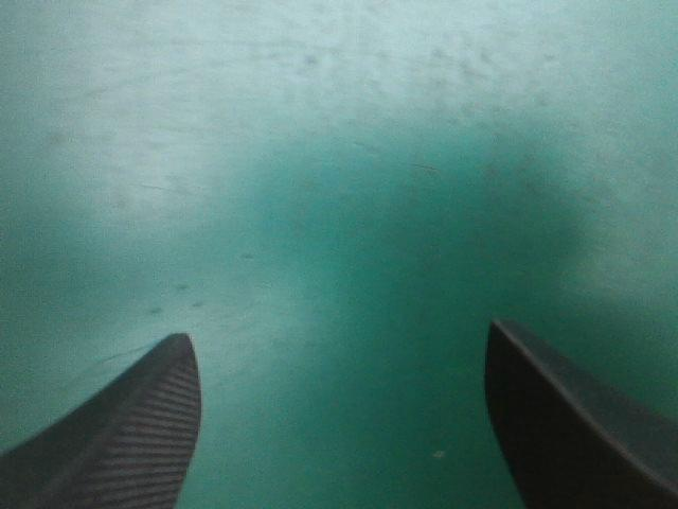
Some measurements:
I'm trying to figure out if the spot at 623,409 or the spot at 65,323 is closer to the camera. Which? The spot at 623,409
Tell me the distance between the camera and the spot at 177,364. 4.1 inches
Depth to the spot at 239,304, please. 9.0 inches
